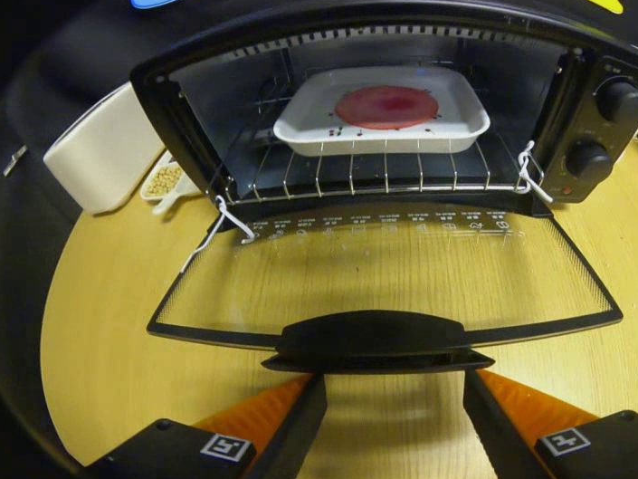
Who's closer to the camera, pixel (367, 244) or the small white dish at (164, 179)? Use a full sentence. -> Between pixel (367, 244) and the small white dish at (164, 179), the one that comes first in depth is pixel (367, 244).
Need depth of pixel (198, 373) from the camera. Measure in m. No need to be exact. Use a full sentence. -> Relative to the camera, pixel (198, 373) sits at a depth of 0.22 metres.
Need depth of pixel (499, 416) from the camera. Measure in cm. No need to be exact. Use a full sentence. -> Pixel (499, 416) sits 8 centimetres from the camera.
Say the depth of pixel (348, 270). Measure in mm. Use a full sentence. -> The depth of pixel (348, 270) is 235 millimetres.
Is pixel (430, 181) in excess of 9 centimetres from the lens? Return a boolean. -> True
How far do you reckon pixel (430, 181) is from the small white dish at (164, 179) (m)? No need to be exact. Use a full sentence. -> The Euclidean distance from pixel (430, 181) to the small white dish at (164, 179) measures 0.33 metres.
